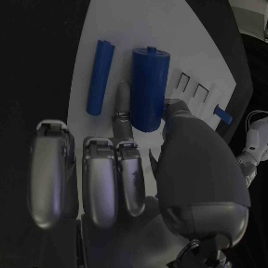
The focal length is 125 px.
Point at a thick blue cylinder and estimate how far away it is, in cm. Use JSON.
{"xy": [149, 86], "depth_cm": 10.7}
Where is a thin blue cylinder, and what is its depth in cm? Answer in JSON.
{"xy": [100, 75], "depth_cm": 9.3}
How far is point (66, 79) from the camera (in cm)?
9.3
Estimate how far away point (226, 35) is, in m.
0.19
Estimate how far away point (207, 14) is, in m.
0.14
